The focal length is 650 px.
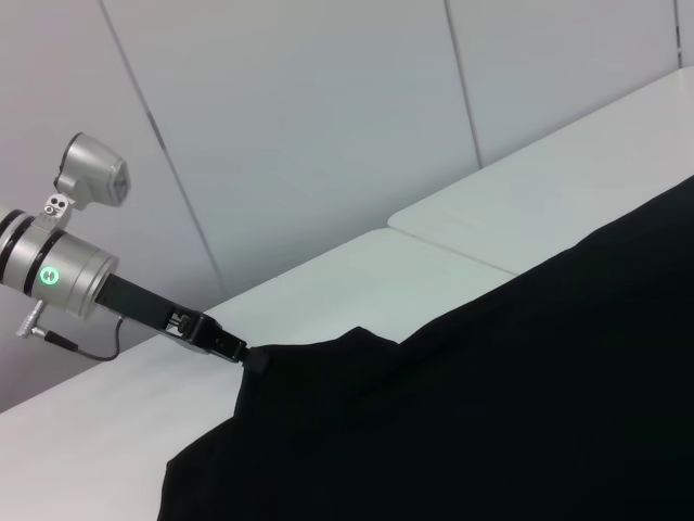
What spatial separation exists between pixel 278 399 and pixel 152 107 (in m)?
0.384

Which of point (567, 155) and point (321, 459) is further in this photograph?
point (567, 155)

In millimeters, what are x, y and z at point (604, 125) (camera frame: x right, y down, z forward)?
(346, -189, 914)

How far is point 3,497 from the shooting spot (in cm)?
55.6

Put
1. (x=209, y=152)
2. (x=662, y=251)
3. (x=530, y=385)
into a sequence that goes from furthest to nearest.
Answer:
(x=209, y=152)
(x=662, y=251)
(x=530, y=385)

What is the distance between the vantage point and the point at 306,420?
514 millimetres

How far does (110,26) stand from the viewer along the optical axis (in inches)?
27.59

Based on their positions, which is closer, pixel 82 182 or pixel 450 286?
pixel 82 182

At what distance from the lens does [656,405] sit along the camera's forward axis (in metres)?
0.419

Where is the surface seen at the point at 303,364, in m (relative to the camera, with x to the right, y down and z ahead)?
(-0.046, 0.092, 0.591)

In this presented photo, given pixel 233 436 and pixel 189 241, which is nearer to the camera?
pixel 233 436

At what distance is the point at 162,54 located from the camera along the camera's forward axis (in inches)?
28.66

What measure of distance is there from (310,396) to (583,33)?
2.233 feet

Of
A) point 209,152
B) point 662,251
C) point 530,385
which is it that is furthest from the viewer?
point 209,152

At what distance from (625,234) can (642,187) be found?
0.422ft

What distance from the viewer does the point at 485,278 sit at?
2.100ft

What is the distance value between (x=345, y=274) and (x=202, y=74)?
27.8 cm

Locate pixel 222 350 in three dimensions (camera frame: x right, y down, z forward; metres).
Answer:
(-0.114, 0.076, 0.571)

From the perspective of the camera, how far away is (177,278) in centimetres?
81.8

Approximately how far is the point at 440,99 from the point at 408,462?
556 mm

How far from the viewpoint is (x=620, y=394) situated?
437 millimetres

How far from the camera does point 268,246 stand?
84.6 centimetres

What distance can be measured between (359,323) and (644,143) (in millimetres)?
446
